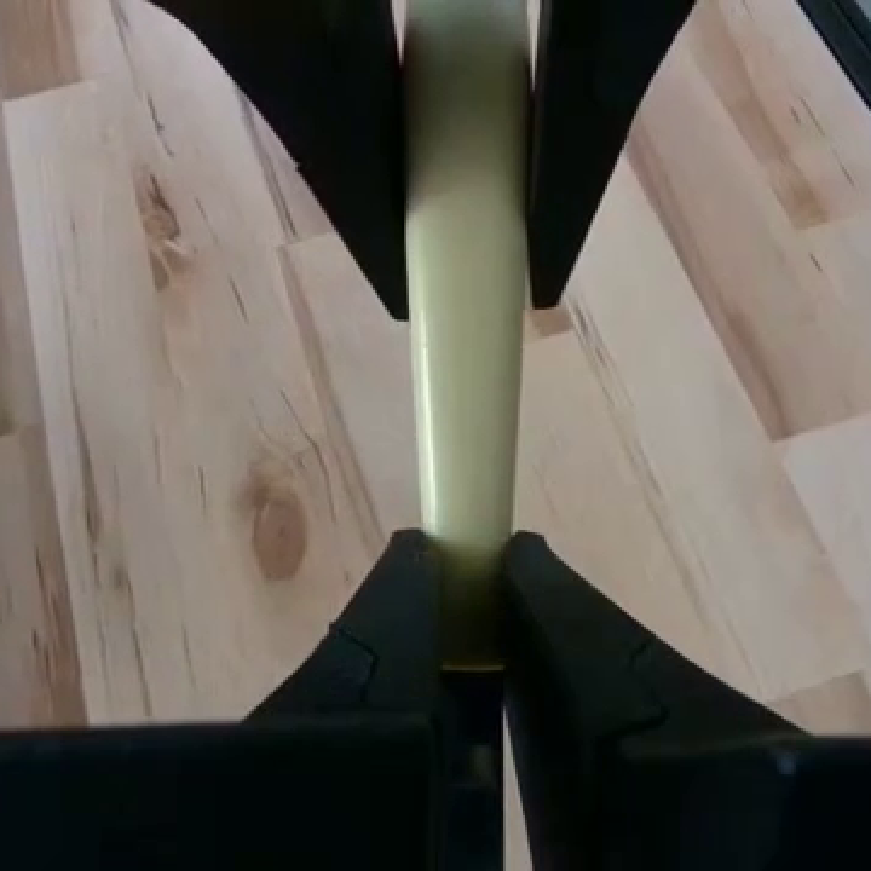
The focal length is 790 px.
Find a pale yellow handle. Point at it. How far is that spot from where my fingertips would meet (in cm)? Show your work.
Where the fingertips would meet: at (486, 580), depth ~ 11.0 cm
Pale yellow handle: at (465, 39), depth ~ 9.6 cm
Forward = object depth - fingertip depth = 9.6 - 11.0 = -1.4 cm
Right of the fingertips ~ -0.4 cm
Down from the fingertips ~ -6.9 cm
Straight-line distance = sqrt(forward**2 + right**2 + down**2) = sqrt((-1.4)**2 + (-0.4)**2 + (-6.9)**2) = 7.1 cm
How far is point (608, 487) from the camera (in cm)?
24.1
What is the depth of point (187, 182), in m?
0.289
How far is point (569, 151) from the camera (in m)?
0.098
